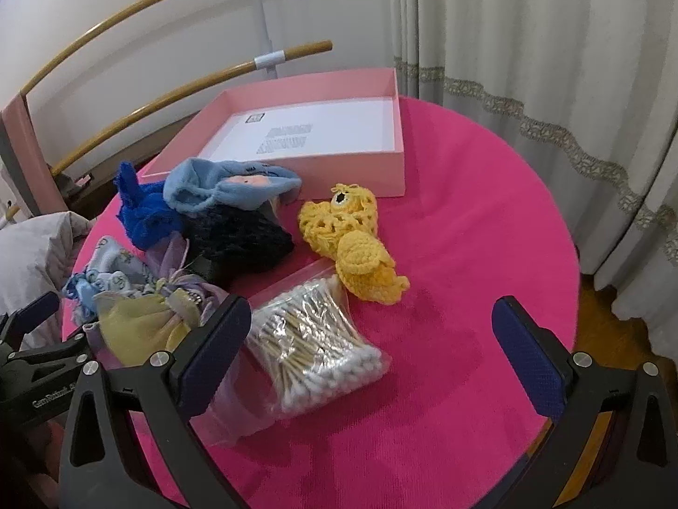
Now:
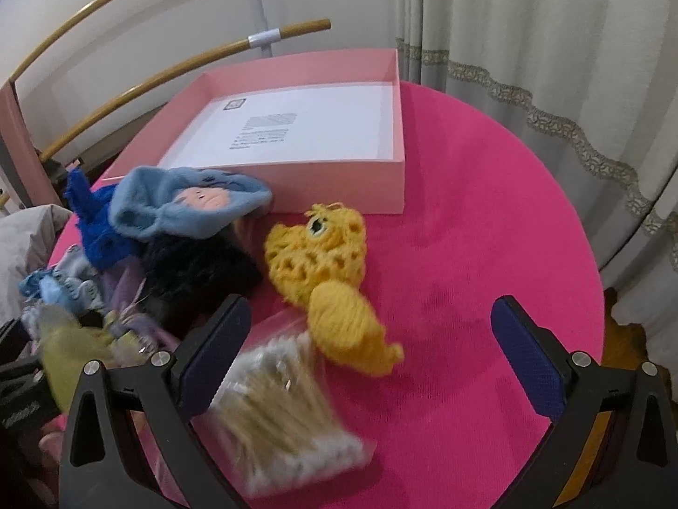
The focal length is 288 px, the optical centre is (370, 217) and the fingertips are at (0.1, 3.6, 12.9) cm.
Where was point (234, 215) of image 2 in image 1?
[275, 192]
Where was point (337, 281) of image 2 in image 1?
[358, 230]
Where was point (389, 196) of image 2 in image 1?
[393, 181]
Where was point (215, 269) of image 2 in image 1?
[259, 234]
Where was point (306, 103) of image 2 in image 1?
[318, 116]
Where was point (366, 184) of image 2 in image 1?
[374, 172]
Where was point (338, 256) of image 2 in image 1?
[358, 216]
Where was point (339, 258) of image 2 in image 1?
[359, 218]
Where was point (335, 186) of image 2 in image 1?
[350, 174]
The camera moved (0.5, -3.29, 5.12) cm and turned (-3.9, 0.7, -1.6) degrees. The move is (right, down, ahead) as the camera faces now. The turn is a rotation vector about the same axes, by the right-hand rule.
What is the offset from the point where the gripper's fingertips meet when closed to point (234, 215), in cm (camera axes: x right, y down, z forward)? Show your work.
In image 1: (275, 192)
Lens distortion: small
Corrected for the turn = (275, 192) rotated by (3.9, -0.7, 1.6) degrees = (271, 169)
Shift in y = 169 - 215 = -46 px
Pixels from centre = 169 - 217 = -48 px
Depth = (focal length · move down - pixels from centre · move ahead) / shift = (288 · (-3.29) - (-48) · 5.12) / (-46) = (-947.52 - (-245.76)) / (-46) = -701.76 / (-46) = 15.3 cm
Right of the camera ≈ -7.9 cm
Down from the camera ≈ -0.1 cm
Offset = (right, down, depth) - fingertips = (-7.9, -0.1, 15.3) - (0.1, 3.6, 12.9) = (-8.0, -3.7, 2.4) cm
Between the fingers? no
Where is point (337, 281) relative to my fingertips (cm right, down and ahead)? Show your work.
In image 1: (358, 230)
Lens distortion: small
Corrected for the turn = (358, 230) rotated by (3.9, -0.7, 1.6) degrees = (354, 210)
Shift in y = 210 - 281 = -71 px
Pixels from centre = 210 - 217 = -7 px
Depth = (focal length · move down - pixels from centre · move ahead) / shift = (288 · (-3.29) - (-7) · 5.12) / (-71) = (-947.52 - (-35.84)) / (-71) = -911.68 / (-71) = 12.8 cm
Right of the camera = (x - centre x) · depth / focal length = (337 - 370) · 12.8 / 288 = -1.5 cm
Down from the camera = (y - centre y) · depth / focal length = (281 - 217) · 12.8 / 288 = 2.8 cm
Offset = (right, down, depth) - fingertips = (-1.5, 2.8, 12.8) - (0.1, 3.6, 12.9) = (-1.6, -0.8, -0.1) cm
Between the fingers? yes
